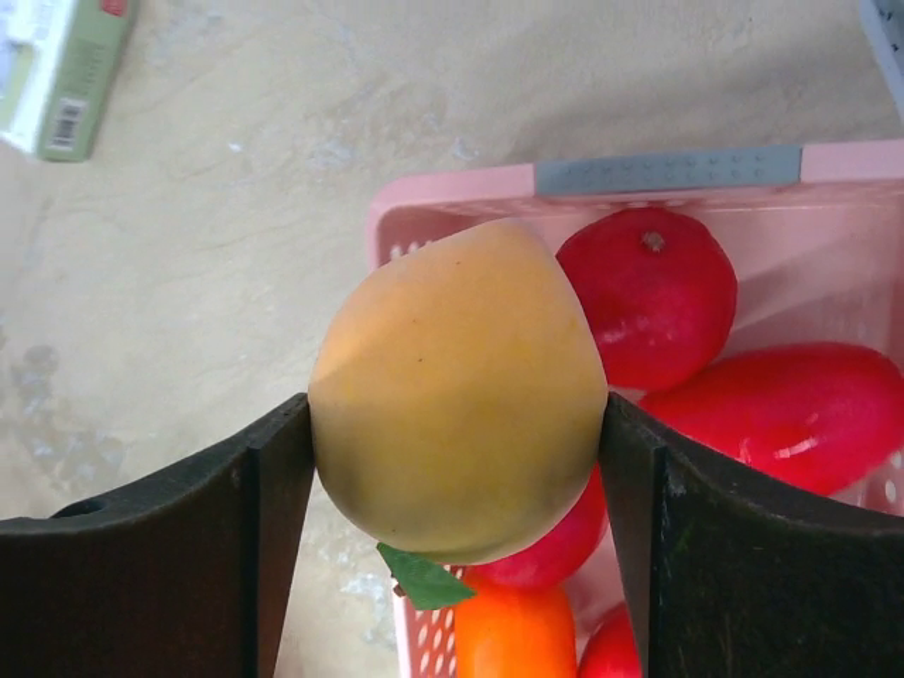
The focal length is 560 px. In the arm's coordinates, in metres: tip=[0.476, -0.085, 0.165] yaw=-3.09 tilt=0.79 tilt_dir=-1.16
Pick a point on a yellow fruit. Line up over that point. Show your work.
Yellow fruit: at (459, 391)
Going straight down, the gripper lands at: (457, 405)
Offset right in the image ≈ 0.010 m
Offset up in the image ≈ 0.011 m
Image right, in the arm's axes = (cos(yaw), sin(yaw)) = (cos(-3.09), sin(-3.09)) = (-0.999, -0.052)
Image up, in the arm's axes = (-sin(yaw), cos(yaw)) = (0.052, -0.999)
Move = offset right · image right + offset up · image up = 0.010 · (-0.999, -0.052) + 0.011 · (0.052, -0.999) = (-0.009, -0.012) m
New position = tip + move = (0.476, -0.085) + (-0.009, -0.012) = (0.467, -0.097) m
Distance to move = √((-0.009)² + (-0.012)²) = 0.015 m
Already lined up (within 0.02 m)? 0.015 < 0.02, so yes
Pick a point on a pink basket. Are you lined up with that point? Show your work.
Pink basket: at (805, 218)
Going straight down, the gripper lands at: (457, 405)
Offset right in the image ≈ 0.108 m
Offset up in the image ≈ 0.055 m
Image right, in the arm's axes = (cos(yaw), sin(yaw)) = (cos(-3.09), sin(-3.09)) = (-0.999, -0.052)
Image up, in the arm's axes = (-sin(yaw), cos(yaw)) = (0.052, -0.999)
Move = offset right · image right + offset up · image up = 0.108 · (-0.999, -0.052) + 0.055 · (0.052, -0.999) = (-0.105, -0.061) m
New position = tip + move = (0.476, -0.085) + (-0.105, -0.061) = (0.371, -0.146) m
Distance to move = √((-0.105)² + (-0.061)²) = 0.121 m
Lined up (within 0.02 m)? 0.121 ≥ 0.02, so no
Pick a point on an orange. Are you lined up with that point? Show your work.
Orange: at (513, 632)
Going straight down, the gripper lands at: (457, 405)
Offset right in the image ≈ -0.004 m
Offset up in the image ≈ -0.130 m
Image right, in the arm's axes = (cos(yaw), sin(yaw)) = (cos(-3.09), sin(-3.09)) = (-0.999, -0.052)
Image up, in the arm's axes = (-sin(yaw), cos(yaw)) = (0.052, -0.999)
Move = offset right · image right + offset up · image up = -0.004 · (-0.999, -0.052) + (-0.130) · (0.052, -0.999) = (-0.003, 0.130) m
New position = tip + move = (0.476, -0.085) + (-0.003, 0.130) = (0.473, 0.045) m
Distance to move = √((-0.003)² + 0.130²) = 0.130 m
Lined up (within 0.02 m)? 0.130 ≥ 0.02, so no
